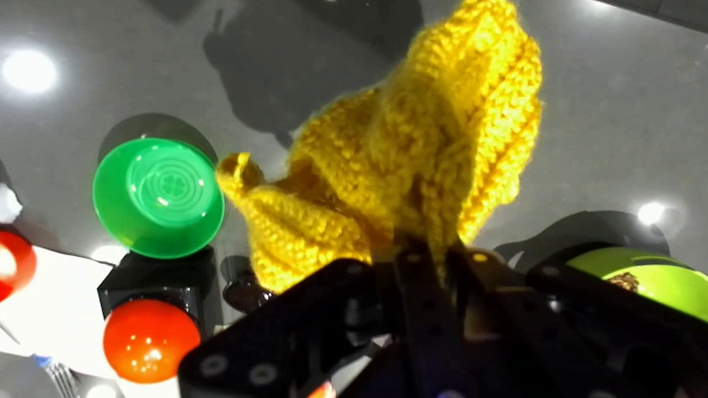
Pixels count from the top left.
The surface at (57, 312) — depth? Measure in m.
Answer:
0.484 m.
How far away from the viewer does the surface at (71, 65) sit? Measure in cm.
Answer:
39.3 cm.
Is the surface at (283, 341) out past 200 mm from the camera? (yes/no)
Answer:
No.
